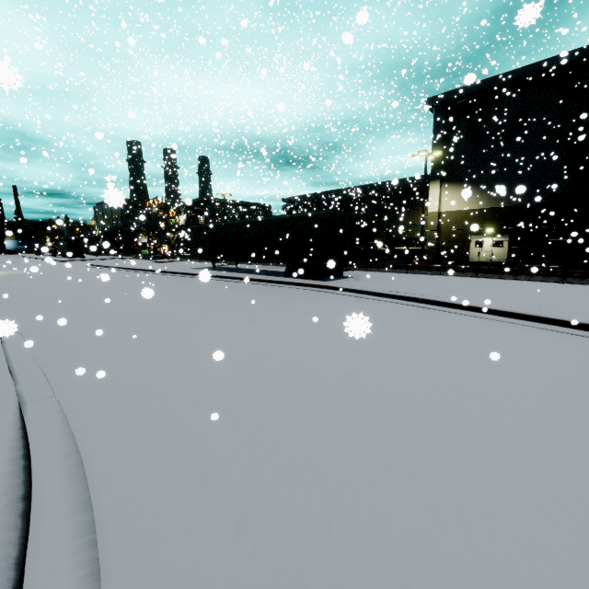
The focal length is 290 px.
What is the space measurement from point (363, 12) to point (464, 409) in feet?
16.4

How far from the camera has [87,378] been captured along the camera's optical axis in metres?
5.18

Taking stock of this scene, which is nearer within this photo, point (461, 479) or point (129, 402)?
point (461, 479)

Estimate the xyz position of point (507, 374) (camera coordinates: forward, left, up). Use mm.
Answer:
(5051, -3654, -1365)

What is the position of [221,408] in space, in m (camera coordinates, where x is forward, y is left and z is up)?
(4.14, 1.03, -1.60)

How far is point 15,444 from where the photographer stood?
303 cm

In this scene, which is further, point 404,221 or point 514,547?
point 404,221

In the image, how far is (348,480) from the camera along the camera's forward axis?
2.83m

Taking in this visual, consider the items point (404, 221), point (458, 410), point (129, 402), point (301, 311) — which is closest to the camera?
point (458, 410)

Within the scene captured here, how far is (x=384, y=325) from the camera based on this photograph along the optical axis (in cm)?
816

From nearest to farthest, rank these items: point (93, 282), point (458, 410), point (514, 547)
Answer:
point (514, 547), point (458, 410), point (93, 282)

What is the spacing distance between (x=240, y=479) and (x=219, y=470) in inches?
10.4

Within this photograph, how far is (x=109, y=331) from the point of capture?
810 cm

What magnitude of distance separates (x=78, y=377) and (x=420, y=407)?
18.6 ft

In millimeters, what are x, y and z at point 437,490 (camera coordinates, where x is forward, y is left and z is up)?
(2711, -1317, -1800)

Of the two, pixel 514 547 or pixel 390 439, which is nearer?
pixel 514 547

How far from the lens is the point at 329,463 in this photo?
121 inches

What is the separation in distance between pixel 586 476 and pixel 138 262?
41013mm

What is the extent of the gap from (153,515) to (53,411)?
257cm

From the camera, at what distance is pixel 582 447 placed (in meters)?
3.21

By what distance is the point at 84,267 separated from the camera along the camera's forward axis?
34.3 meters

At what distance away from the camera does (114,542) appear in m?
2.28

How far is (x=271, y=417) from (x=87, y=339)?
612 cm
